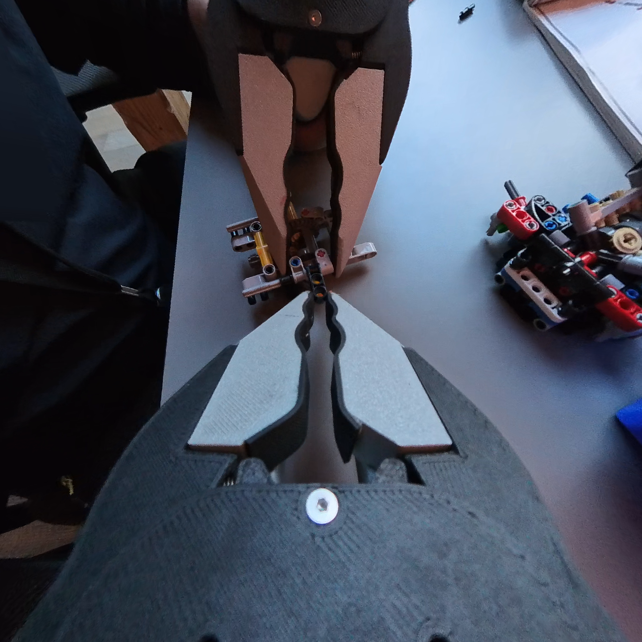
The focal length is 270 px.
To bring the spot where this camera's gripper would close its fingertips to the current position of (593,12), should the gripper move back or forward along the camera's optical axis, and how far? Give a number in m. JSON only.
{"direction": "forward", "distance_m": 0.078}

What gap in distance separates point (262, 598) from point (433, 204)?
0.703 feet

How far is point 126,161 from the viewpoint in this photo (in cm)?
137.9

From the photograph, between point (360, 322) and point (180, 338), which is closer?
point (360, 322)

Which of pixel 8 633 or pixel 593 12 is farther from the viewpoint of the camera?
pixel 593 12

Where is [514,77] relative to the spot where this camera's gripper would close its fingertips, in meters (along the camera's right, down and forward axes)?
(0.162, -0.189, 0.072)

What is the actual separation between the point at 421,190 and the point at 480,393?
0.14m

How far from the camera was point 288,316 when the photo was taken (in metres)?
0.11

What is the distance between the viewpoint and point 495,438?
0.07 meters

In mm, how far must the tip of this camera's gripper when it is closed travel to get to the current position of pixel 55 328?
196

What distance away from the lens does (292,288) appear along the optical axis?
7.12 inches

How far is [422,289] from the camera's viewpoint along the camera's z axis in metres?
0.17

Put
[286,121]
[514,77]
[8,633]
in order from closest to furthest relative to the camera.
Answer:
[286,121] < [8,633] < [514,77]

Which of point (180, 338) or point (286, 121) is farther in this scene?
point (180, 338)

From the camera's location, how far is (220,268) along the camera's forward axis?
0.643 ft

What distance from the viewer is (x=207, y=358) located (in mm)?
171

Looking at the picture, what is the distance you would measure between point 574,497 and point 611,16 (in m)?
0.37

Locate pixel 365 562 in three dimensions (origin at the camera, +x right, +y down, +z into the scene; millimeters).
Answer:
(7, 39, 43)

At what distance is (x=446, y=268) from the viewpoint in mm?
172

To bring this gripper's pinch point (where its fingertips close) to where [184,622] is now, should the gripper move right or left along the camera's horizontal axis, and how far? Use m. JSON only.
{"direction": "left", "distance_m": 0.019}

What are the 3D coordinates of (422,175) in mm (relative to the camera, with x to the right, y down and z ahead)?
(76, -108, 201)

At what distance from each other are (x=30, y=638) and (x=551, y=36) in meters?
0.42

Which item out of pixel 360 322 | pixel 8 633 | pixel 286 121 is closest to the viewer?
pixel 360 322

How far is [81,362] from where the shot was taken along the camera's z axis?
0.21 m

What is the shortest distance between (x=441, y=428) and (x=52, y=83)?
35.0cm

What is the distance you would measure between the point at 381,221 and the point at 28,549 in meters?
1.29

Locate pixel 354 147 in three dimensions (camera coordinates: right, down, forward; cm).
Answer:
(1.7, -8.9, 13.8)
